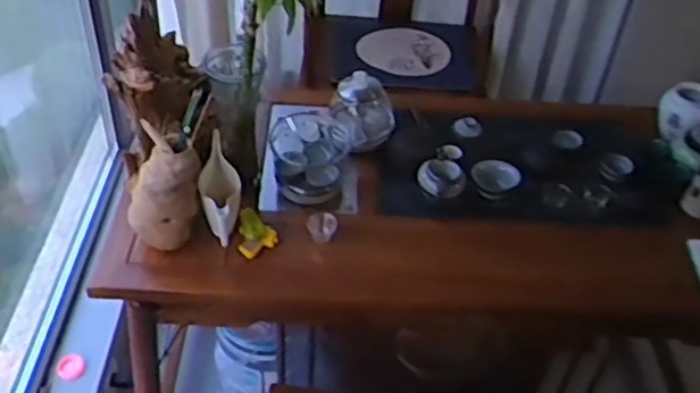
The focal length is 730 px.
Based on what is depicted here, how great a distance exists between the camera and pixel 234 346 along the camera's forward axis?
1.706 meters

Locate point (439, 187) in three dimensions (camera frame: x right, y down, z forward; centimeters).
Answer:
(17.4, -1.7, 142.6)

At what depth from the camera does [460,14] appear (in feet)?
7.572

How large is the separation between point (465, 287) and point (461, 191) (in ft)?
0.732

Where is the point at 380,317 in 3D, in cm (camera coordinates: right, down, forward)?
(5.8, 23.3, 140.4)

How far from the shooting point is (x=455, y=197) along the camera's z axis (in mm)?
1450

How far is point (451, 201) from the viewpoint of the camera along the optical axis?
4.745 ft

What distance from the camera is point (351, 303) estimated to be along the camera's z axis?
4.437ft

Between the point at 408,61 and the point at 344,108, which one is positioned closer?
the point at 344,108

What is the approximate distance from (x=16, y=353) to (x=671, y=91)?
1678mm

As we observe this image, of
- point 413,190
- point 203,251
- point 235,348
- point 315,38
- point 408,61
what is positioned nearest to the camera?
point 203,251

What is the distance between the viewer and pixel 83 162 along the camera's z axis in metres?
2.351

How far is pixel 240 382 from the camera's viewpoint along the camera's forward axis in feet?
5.815

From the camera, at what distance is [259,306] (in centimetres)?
132.4

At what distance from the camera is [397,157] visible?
155.1 centimetres

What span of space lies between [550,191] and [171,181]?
2.490 ft

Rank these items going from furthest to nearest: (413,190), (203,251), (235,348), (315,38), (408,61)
(408,61) > (315,38) > (235,348) > (413,190) > (203,251)

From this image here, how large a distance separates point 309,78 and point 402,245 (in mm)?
921

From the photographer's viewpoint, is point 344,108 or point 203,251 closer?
point 203,251

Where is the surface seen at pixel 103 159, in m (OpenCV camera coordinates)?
(-0.760, -0.114, 2.252)

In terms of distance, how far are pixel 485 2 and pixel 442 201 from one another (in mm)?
1072

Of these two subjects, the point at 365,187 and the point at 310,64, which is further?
the point at 310,64

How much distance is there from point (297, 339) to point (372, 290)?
35.2cm
